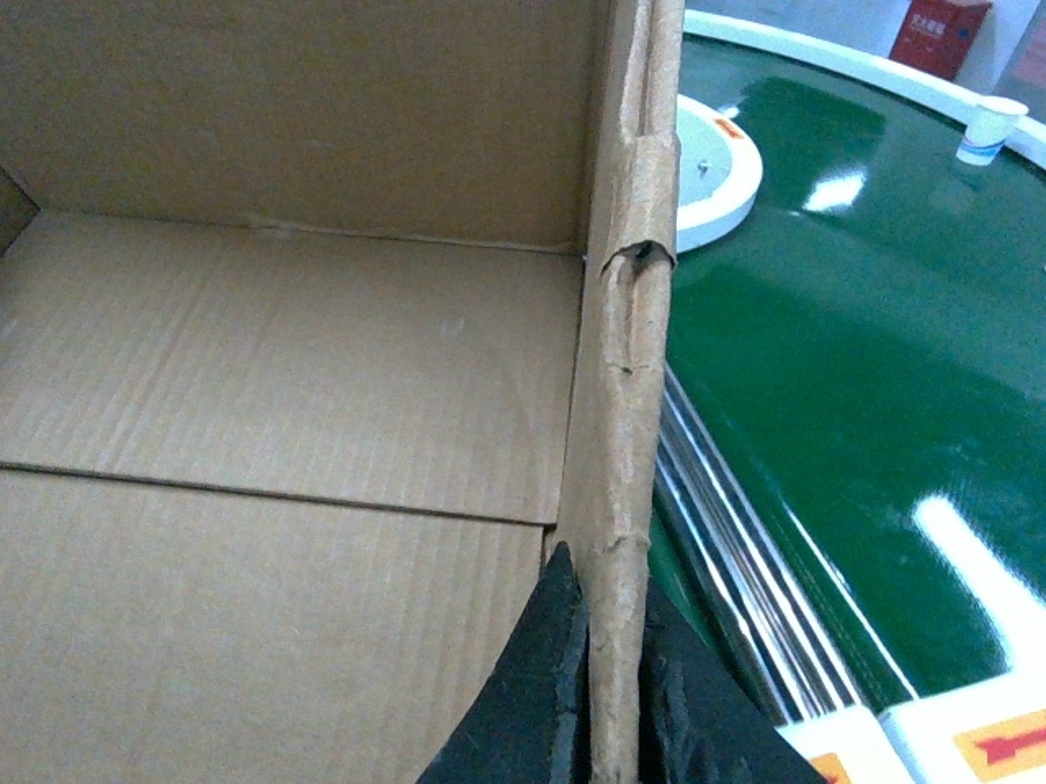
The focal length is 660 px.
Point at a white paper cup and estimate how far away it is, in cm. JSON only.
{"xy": [984, 126], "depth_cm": 101.2}
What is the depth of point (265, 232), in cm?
34.2
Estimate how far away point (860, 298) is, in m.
0.734
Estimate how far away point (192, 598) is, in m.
0.245
